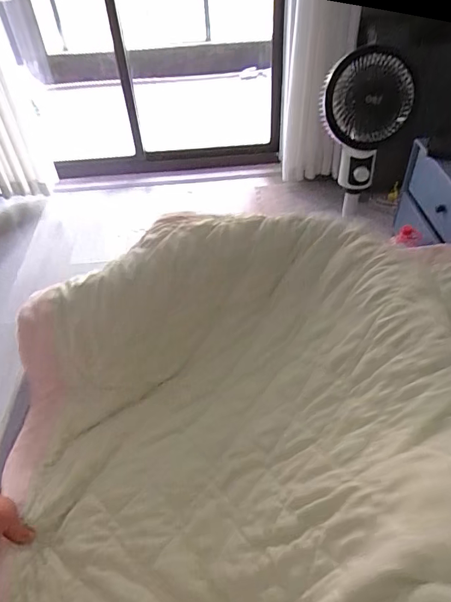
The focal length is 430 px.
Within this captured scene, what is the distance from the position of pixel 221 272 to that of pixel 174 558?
1.402ft

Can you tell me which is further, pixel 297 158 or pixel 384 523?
pixel 297 158

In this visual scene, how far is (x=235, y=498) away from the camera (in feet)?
1.890

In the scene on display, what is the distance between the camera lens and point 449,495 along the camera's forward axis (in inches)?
13.91

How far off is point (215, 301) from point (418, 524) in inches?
18.25

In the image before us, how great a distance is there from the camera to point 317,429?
554 millimetres

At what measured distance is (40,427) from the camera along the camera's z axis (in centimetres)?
66.4

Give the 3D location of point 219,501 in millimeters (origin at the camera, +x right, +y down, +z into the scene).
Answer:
(-8, 269, 583)

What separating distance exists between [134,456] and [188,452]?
0.081 m

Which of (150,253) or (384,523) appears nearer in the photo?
(384,523)

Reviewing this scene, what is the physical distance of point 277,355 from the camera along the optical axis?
2.255 feet

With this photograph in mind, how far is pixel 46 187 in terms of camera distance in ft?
7.980

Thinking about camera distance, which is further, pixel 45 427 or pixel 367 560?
pixel 45 427

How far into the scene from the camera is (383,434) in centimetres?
47.8

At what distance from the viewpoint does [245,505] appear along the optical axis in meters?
0.558

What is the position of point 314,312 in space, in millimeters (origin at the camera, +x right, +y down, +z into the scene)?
(142, 19, 689)

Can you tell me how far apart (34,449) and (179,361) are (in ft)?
0.824

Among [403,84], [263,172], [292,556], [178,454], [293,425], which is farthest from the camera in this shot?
[263,172]

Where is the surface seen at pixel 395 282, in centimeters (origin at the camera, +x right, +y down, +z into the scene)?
(24.2, -2.7, 61.9)

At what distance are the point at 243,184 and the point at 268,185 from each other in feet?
0.445

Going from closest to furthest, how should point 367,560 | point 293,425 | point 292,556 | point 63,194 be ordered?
point 367,560
point 292,556
point 293,425
point 63,194

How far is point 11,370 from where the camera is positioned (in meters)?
1.769

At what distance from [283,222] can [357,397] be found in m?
0.349
